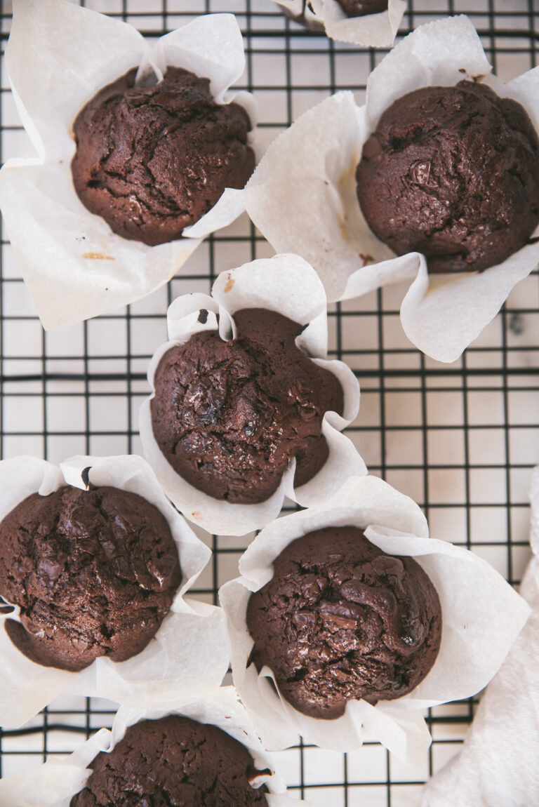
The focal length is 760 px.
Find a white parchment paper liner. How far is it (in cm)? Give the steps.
Location: (462, 624)
Endpoints: (234, 667), (507, 585)
Apparent span = √((507 - 234)² + (667 - 585)²) = 285 px
Actual span ≈ 10.3 cm
Depth = focal length · actual span / apparent span = 760 · 10.3 / 285 = 27.5 cm
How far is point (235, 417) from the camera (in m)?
0.259
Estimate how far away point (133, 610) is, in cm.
26.8
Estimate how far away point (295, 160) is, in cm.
27.9
